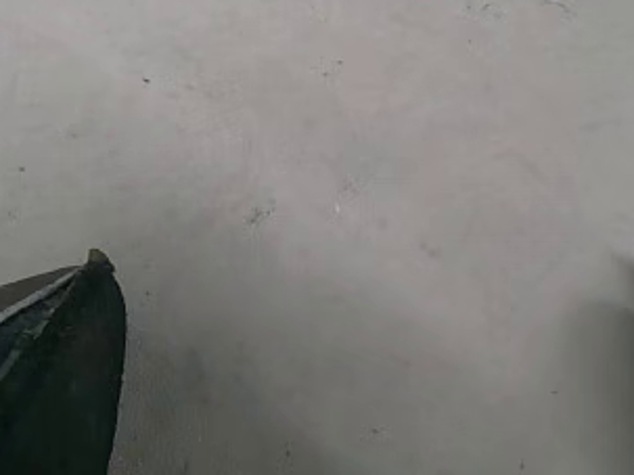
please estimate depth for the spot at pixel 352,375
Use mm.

103 millimeters

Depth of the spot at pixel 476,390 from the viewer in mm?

102 millimeters

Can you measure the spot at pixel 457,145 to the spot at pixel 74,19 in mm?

67 millimeters

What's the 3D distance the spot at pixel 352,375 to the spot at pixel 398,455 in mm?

11 millimeters

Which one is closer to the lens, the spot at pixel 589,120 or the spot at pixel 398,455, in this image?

The spot at pixel 398,455

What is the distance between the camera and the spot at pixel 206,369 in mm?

104 millimeters

